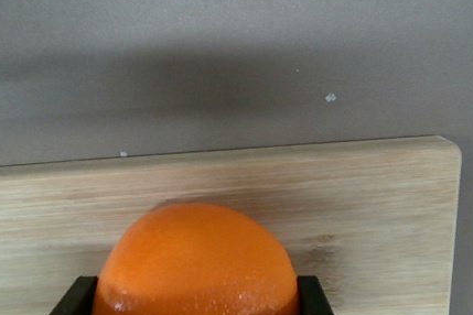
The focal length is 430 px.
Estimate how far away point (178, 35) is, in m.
0.166
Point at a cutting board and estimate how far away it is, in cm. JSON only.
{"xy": [361, 212], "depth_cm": 17.3}
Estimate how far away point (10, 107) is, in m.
0.172
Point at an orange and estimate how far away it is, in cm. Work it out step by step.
Position in the image: (196, 302)
Edge pixels: (95, 297), (297, 297)
Apparent span = 297 - 95 = 202 px
Physical span: about 6.4 cm
Distance from the camera = focal length * physical span / apparent span = 430 * 6.4 / 202 = 13.6 cm
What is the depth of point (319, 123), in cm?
17.7
